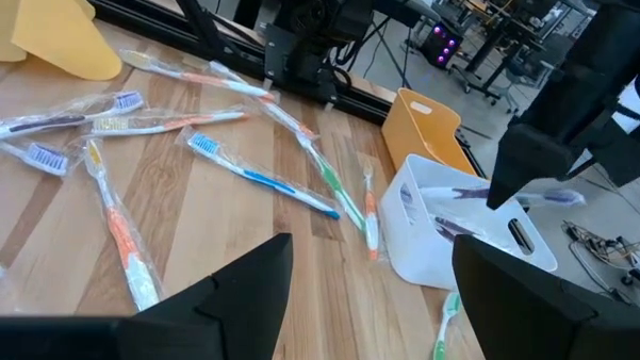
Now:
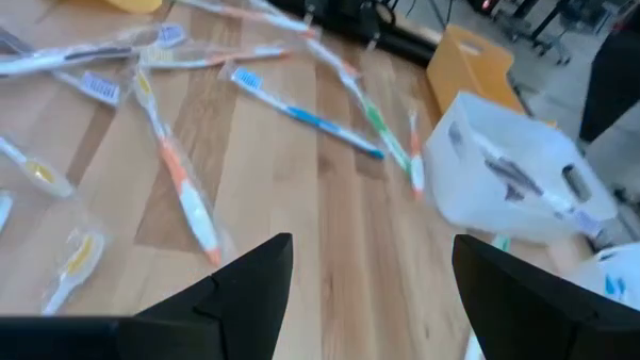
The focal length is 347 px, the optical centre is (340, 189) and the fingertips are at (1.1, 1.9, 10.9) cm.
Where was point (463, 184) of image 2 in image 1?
[414, 244]
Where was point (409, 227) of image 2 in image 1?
[364, 289]
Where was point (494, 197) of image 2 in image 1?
[443, 257]
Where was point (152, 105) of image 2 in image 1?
[102, 175]
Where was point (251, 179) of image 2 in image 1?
[204, 247]
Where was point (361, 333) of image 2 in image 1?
out of view
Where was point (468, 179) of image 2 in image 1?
[418, 238]
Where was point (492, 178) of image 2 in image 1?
[439, 239]
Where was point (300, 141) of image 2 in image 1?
[256, 204]
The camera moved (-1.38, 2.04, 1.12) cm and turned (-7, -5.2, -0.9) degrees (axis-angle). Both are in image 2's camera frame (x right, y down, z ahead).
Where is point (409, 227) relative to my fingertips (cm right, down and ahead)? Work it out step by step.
Match in image 1: (364, 289)
Lens distortion: small
With the camera's turn undone = (364, 289) rotated by (7, 5.2, 0.9) degrees = (394, 246)
Disparity in y = 246 - 227 = 19 px
Pixels from centre = 246 - 189 = 57 px
Depth = (focal length * move down - pixels from centre * move ahead) / disparity = (347 * 2.04 - 57 * 1.12) / 19 = (707.88 - 63.84) / 19 = 644.04 / 19 = 33.9 cm
Right of the camera = (x - centre x) * depth / focal length = (409 - 340) * 33.9 / 347 = 6.7 cm
Down from the camera = (y - centre y) * depth / focal length = (227 - 189) * 33.9 / 347 = 3.7 cm
From the fingertips = (right, down, depth) - fingertips = (6.7, 3.7, 33.9) - (1.1, 1.9, 10.9) = (5.6, 1.8, 23.0) cm
Between the fingers? no
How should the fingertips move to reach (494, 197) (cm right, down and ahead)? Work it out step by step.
Match in image 1: (443, 257)
Lens distortion: small
With the camera's turn undone = (443, 257) rotated by (7, 5.2, 0.9) degrees = (475, 217)
Disparity in y = 217 - 197 = 20 px
Pixels from centre = 217 - 189 = 28 px
Depth = (focal length * move down - pixels from centre * move ahead) / disparity = (347 * 2.04 - 28 * 1.12) / 20 = (707.88 - 31.36) / 20 = 676.52 / 20 = 33.8 cm
Right of the camera ≈ 15.2 cm
Down from the camera ≈ 0.8 cm
From the fingertips = (right, down, depth) - fingertips = (15.2, 0.8, 33.8) - (1.1, 1.9, 10.9) = (14.1, -1.1, 22.9) cm
Between the fingers? no
